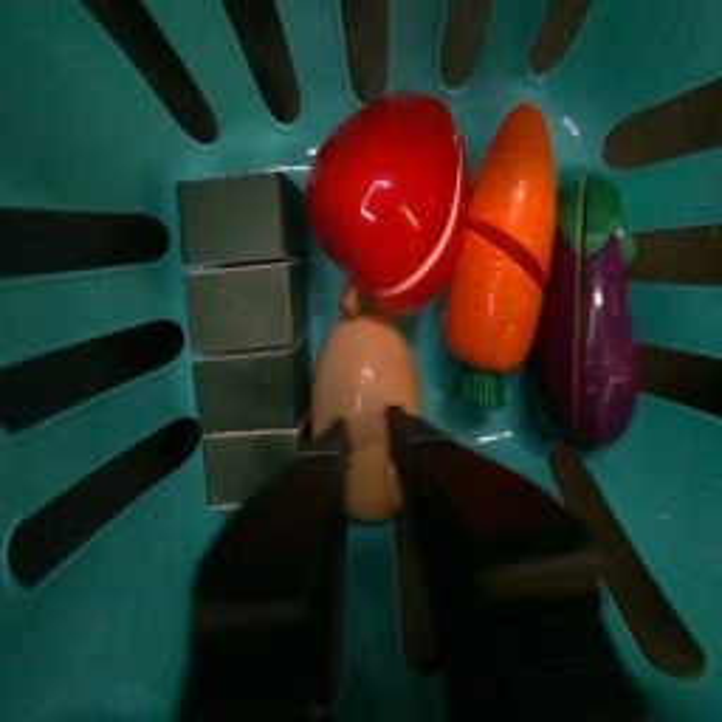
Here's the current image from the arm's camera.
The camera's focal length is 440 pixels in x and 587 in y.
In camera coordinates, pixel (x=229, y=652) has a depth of 2.7 inches.
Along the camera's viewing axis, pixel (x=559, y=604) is 2.8 inches out.
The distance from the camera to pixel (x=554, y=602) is 2.8 inches.
